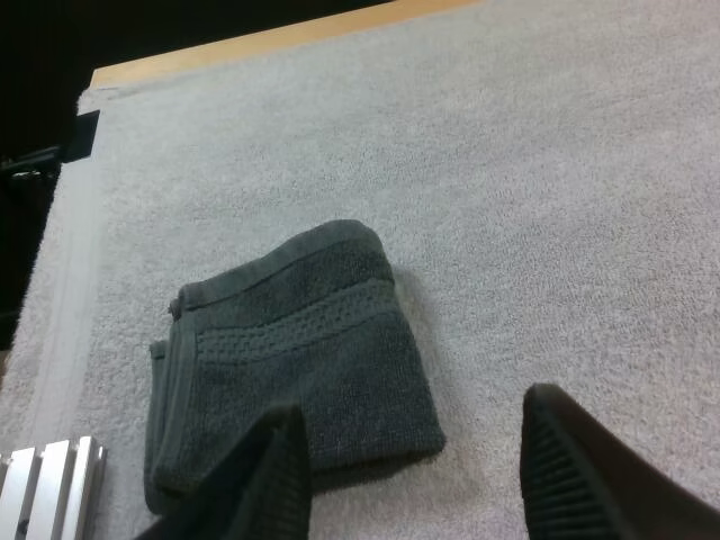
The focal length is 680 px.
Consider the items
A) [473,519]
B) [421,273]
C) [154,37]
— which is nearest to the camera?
[473,519]

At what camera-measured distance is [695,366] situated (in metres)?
0.337

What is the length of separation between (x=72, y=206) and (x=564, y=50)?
0.422 meters

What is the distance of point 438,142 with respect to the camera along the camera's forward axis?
51.3 cm

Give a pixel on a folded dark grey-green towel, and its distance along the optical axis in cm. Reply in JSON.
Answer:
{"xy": [298, 360], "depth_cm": 34.9}

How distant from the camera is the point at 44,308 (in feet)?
1.528

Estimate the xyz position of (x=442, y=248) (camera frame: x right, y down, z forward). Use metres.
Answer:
(0.043, -0.021, 0.430)

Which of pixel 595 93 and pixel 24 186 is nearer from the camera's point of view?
pixel 595 93

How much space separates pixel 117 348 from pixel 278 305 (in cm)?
11.9

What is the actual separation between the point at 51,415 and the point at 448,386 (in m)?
0.228

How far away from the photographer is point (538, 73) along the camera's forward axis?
0.553m

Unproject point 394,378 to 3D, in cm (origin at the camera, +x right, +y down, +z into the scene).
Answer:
(1.0, 4.7, 33.2)

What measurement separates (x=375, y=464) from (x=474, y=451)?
4.8cm

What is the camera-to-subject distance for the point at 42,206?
646mm

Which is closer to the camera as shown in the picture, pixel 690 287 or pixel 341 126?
pixel 690 287

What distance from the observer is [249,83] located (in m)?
0.636

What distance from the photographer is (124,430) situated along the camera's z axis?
1.223 ft

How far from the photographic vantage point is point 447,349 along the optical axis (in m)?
0.373
